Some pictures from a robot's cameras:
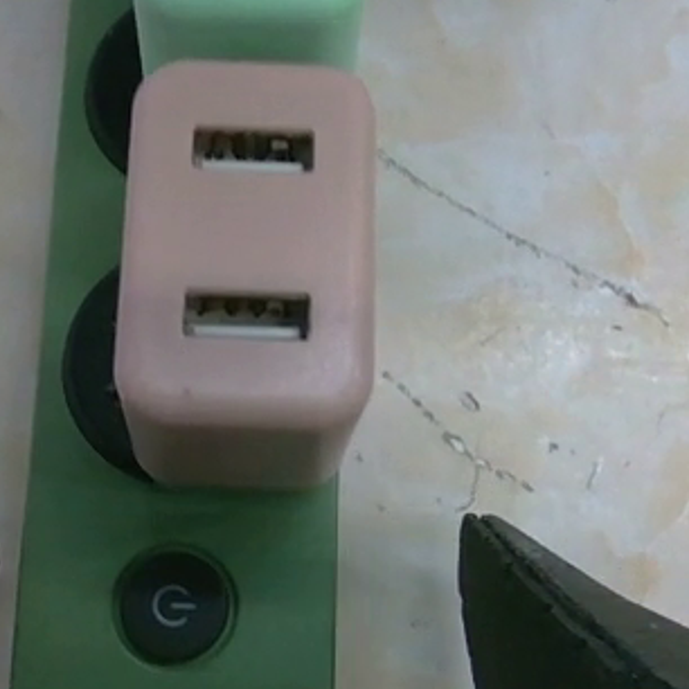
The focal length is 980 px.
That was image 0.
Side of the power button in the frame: left.
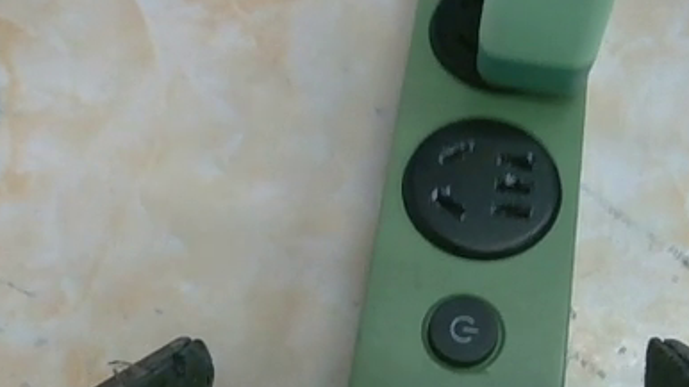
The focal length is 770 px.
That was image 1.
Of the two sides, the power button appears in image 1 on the right.
